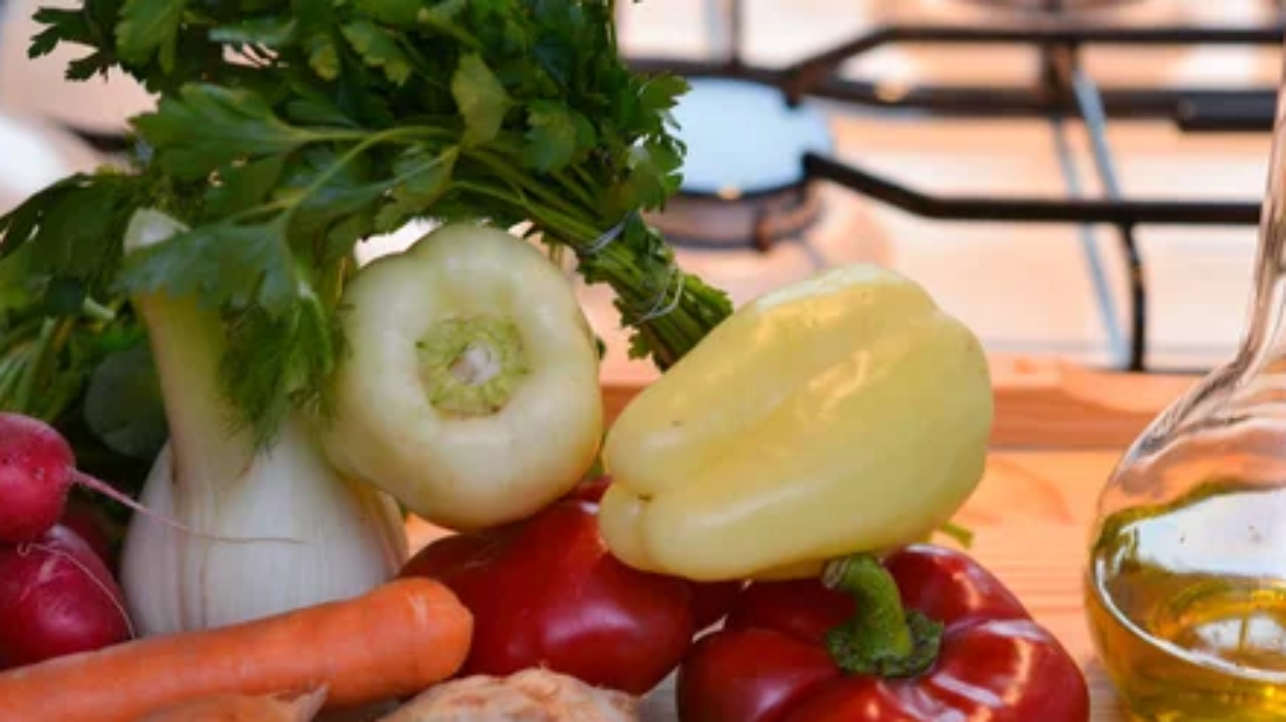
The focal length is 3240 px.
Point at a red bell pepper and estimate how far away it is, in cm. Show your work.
Location: (884, 703)
Opposite edges: (679, 700), (1088, 705)
Span in pixels = √((1088 - 679)² + (705 - 700)²) = 409 px
Actual span ≈ 9.6 cm
Depth = focal length × actual span / span in pixels = 3240 × 9.6 / 409 = 76.0 cm
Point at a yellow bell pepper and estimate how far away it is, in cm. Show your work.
Location: (802, 434)
Opposite edges: (600, 527), (983, 352)
Span in pixels = √((983 - 600)² + (527 - 352)²) = 421 px
Actual span ≈ 9.9 cm
Depth = focal length × actual span / span in pixels = 3240 × 9.9 / 421 = 76.2 cm
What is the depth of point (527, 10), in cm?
74.7
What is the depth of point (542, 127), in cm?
74.4
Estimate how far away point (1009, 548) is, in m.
0.89
